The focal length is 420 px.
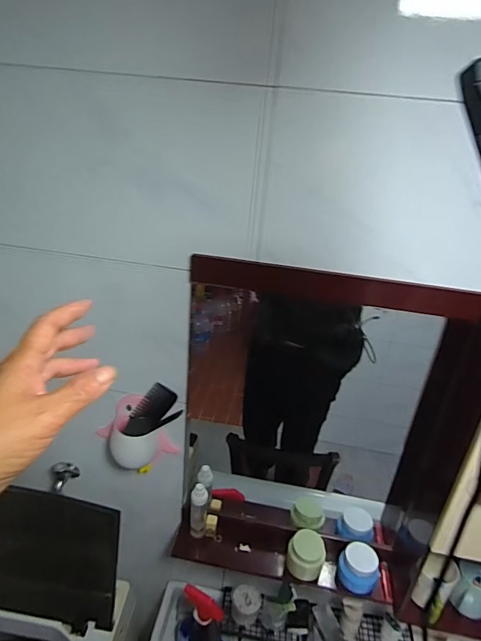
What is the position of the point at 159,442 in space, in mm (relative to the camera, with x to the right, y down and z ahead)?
(-185, 278, 952)

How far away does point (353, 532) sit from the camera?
3.304 feet

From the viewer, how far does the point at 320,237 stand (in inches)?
28.90

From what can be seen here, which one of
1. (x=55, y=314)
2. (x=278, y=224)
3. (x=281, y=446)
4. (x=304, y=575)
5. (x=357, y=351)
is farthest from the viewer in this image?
(x=281, y=446)

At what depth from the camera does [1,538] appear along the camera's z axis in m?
1.199

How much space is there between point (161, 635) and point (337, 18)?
139.2 cm

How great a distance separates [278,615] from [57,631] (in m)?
0.567

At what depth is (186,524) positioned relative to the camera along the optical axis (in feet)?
3.413

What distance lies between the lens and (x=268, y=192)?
0.687 m

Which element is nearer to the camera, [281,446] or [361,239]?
[361,239]

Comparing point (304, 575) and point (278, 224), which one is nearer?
point (278, 224)

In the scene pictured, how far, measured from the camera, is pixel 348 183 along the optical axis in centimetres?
69.1

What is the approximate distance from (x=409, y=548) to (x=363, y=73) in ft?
3.376

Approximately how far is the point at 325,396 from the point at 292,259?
3.360 ft

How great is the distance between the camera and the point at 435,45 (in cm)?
56.7

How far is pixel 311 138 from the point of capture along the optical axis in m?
0.658

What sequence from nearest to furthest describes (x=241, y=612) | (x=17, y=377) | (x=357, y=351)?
(x=17, y=377) < (x=241, y=612) < (x=357, y=351)

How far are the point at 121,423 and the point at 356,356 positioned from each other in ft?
2.920

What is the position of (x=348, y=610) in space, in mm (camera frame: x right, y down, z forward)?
(265, 711, 1024)

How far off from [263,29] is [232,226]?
0.929 feet

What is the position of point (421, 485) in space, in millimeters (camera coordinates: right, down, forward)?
(422, 384, 976)

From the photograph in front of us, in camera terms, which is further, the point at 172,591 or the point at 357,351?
the point at 357,351

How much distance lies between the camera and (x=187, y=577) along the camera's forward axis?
4.131 ft
